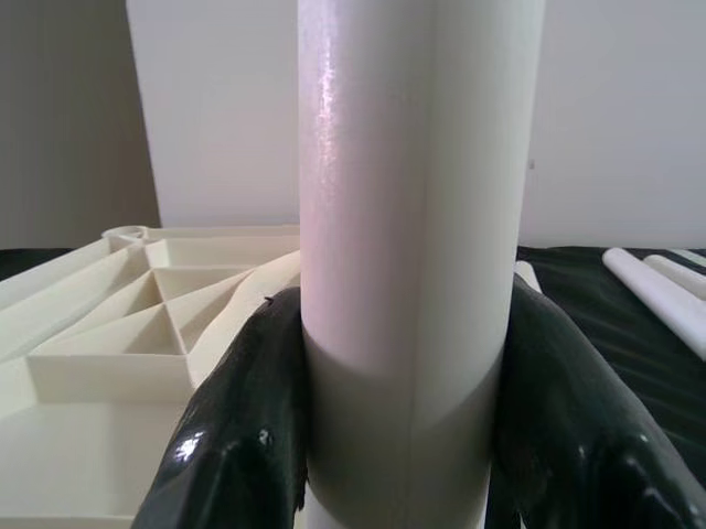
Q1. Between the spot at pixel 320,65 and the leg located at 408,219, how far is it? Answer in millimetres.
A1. 25

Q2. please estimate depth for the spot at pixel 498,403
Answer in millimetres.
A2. 71

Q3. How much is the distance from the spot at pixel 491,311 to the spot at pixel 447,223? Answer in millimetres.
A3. 15

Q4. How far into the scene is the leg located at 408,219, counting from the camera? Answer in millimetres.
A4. 58

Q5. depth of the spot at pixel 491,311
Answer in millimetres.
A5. 64

